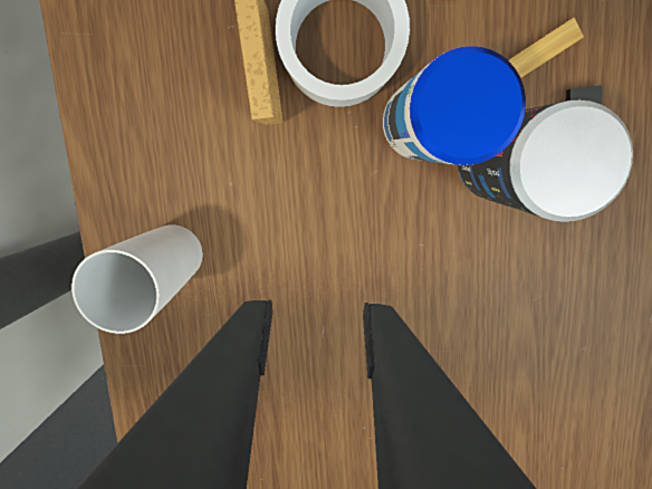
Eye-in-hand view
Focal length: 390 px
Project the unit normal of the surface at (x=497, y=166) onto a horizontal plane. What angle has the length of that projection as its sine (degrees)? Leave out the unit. 90
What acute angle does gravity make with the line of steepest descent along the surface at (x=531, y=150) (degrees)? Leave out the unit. 90
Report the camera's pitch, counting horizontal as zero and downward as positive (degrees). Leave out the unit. 76
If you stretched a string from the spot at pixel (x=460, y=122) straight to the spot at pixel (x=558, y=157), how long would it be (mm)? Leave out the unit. 68
